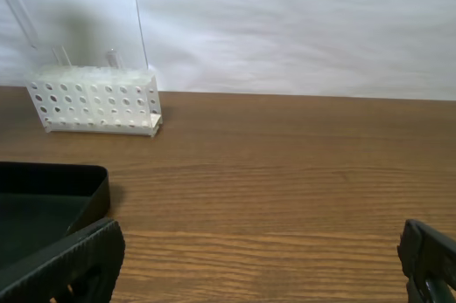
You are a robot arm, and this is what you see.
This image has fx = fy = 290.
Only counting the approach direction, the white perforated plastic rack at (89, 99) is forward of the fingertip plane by 33.6 centimeters.
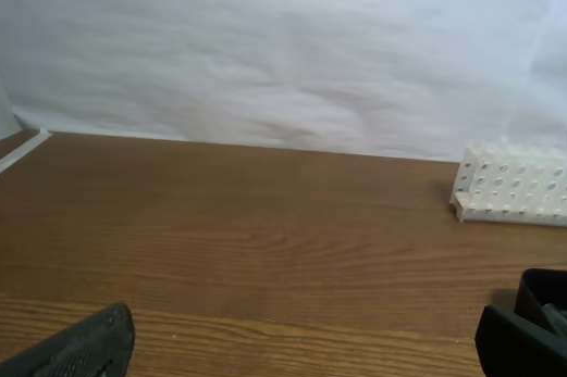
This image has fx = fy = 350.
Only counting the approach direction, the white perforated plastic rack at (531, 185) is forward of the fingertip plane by 34.4 centimeters.
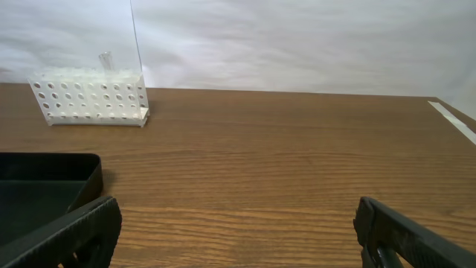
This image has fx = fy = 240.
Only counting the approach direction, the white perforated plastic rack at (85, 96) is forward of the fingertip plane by 33.4 centimeters.
